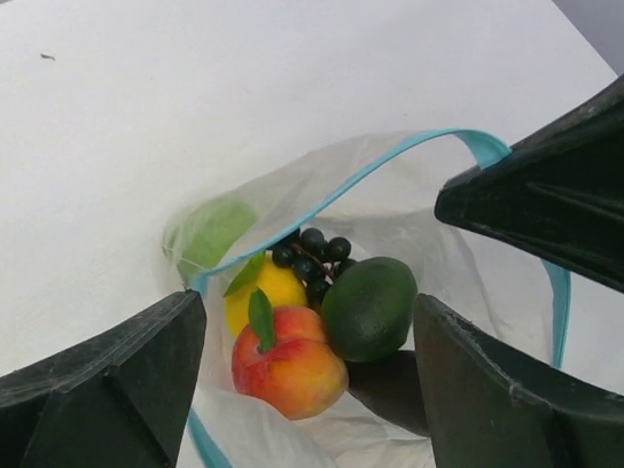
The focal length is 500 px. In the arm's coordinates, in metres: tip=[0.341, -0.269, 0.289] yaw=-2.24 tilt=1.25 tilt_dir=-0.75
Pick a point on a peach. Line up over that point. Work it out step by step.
Peach: pixel (293, 375)
Where the gripper would land: (249, 370)
Error right in the picture ≈ 0.027 m
Error up in the picture ≈ -0.005 m
Picture right, in the arm's axes = (cos(yaw), sin(yaw)) = (cos(-2.24), sin(-2.24)) = (-0.620, -0.784)
Picture up, in the arm's axes = (-sin(yaw), cos(yaw)) = (0.784, -0.620)
Move = error right * picture right + error up * picture up = 0.027 * (-0.620, -0.784) + (-0.005) * (0.784, -0.620) = (-0.021, -0.018) m
New position = tip + move = (0.341, -0.269) + (-0.021, -0.018) = (0.320, -0.287) m
Length of the move = sqrt((-0.021)^2 + (-0.018)^2) = 0.028 m
Lined up already (within 0.02 m)? 0.028 >= 0.02, so no
